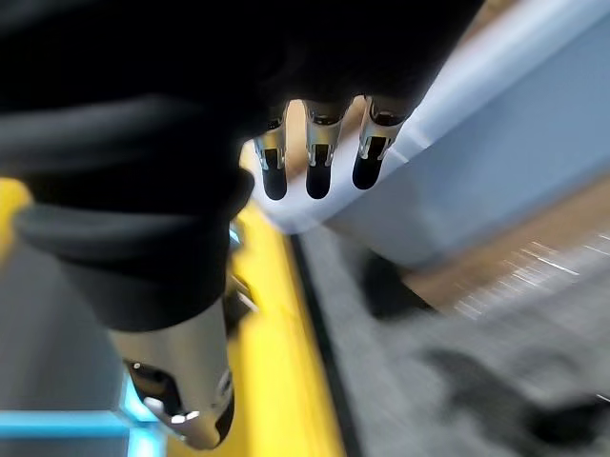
(1) Tell me the distance from the viewpoint to the surface at x=298, y=43. (Unit: inches) Digits only.
Solution: 2.0
(2) Need depth of the surface at x=550, y=270 from the camera. (Unit: inches) Digits only.
Solution: 17.7
(3) How do the surface at x=208, y=304 and the surface at x=341, y=114 compare, which is closer to the camera?
Solution: surface at x=208, y=304
(4) Camera distance of the surface at x=223, y=272, in inches? Digits only.
Solution: 3.3
(5) depth from camera for the surface at x=341, y=86
(Unit: inches) Digits only.
Solution: 2.4
(6) What's the range from the camera to the surface at x=233, y=168, in inches? Digits only.
Solution: 2.5
(7) Give the 3D distance separating the surface at x=223, y=272 and the surface at x=233, y=168. (Unit: inches) Digits only.
Solution: 1.3
